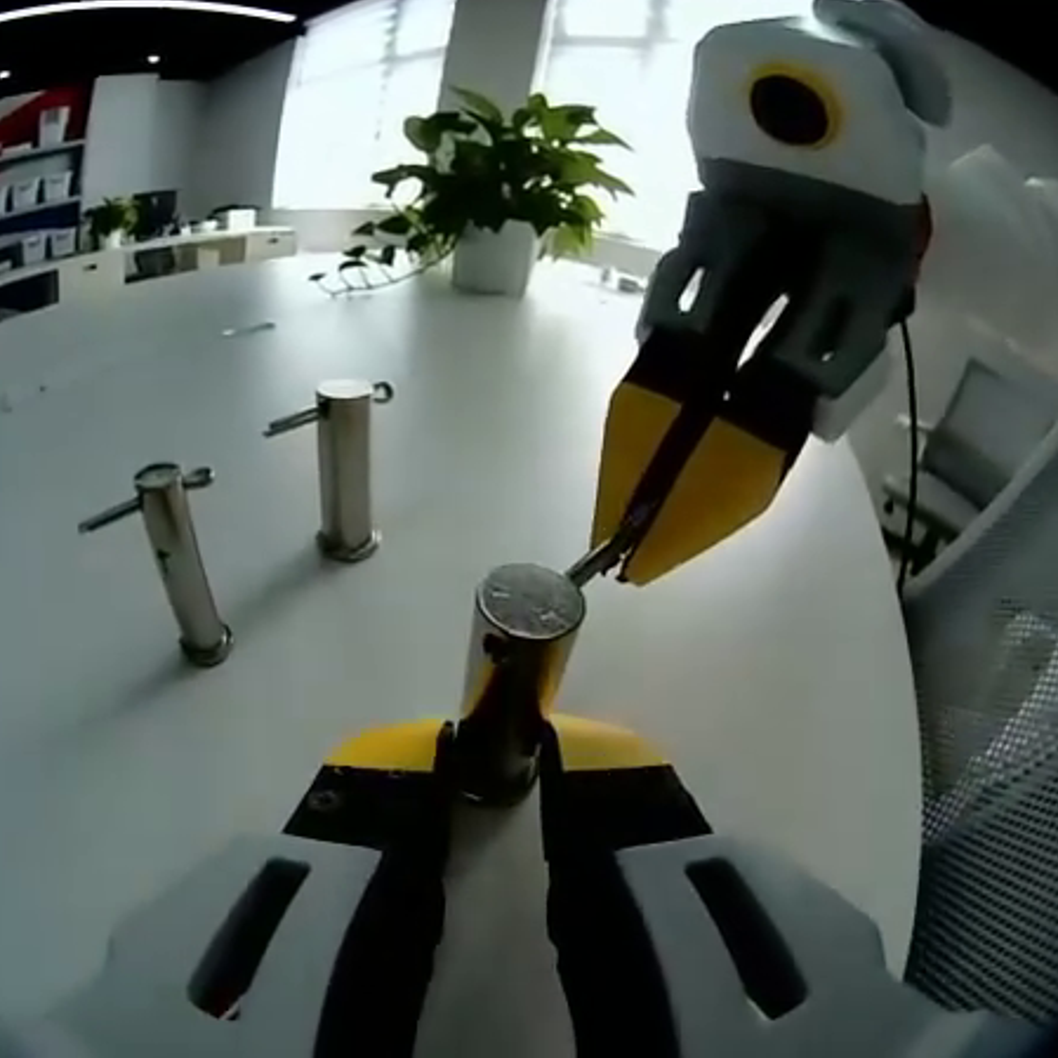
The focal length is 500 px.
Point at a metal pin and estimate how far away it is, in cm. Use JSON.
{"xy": [531, 609], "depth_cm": 8.4}
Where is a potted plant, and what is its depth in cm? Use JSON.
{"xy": [505, 192], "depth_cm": 60.9}
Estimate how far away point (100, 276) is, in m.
1.923
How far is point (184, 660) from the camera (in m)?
0.132
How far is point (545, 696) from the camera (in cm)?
9.1
